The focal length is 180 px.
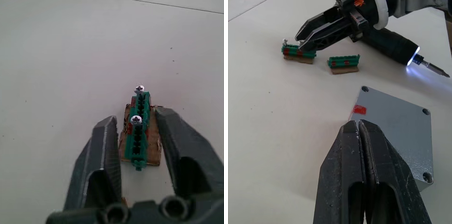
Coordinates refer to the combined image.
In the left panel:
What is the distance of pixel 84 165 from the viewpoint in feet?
0.22

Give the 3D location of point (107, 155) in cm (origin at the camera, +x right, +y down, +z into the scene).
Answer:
(-0.2, 1.6, 6.9)

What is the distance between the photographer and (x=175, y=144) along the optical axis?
0.215ft

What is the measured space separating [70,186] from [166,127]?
0.04 meters

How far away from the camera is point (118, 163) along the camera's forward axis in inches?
3.17

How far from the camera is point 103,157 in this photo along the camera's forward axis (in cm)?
6.7

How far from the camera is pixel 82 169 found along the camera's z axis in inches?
2.59

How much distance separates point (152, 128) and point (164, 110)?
2.3 centimetres

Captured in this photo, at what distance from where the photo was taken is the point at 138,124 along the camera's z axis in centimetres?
10.6

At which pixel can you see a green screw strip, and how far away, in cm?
(138, 140), 10.4 cm

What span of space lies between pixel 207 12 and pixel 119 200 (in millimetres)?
185

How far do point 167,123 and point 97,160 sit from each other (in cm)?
3.4

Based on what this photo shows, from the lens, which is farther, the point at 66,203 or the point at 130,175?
the point at 130,175

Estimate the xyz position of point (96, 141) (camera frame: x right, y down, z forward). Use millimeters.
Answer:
(-6, 12, 75)

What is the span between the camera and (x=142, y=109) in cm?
11.5

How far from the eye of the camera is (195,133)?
0.225 ft
